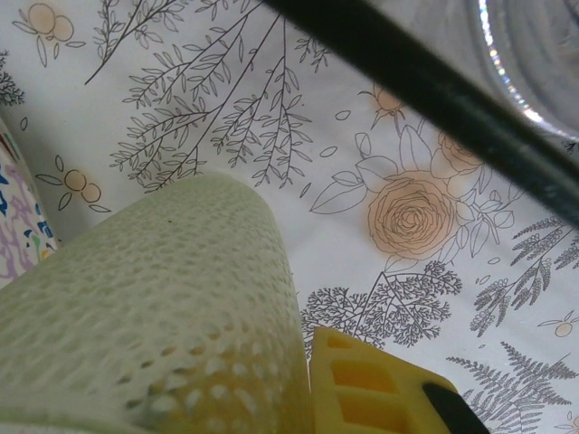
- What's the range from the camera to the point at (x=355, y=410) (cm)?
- Close to 5.9 centimetres.
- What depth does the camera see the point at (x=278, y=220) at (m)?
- 0.157 metres from the camera.
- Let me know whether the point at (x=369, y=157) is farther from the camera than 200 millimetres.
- no
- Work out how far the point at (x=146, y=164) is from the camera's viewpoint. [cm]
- Around 14.8 centimetres.
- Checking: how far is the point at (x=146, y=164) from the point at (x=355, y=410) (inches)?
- The distance is about 5.0 inches.
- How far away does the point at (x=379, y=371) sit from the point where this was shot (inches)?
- Looks like 2.8 inches.
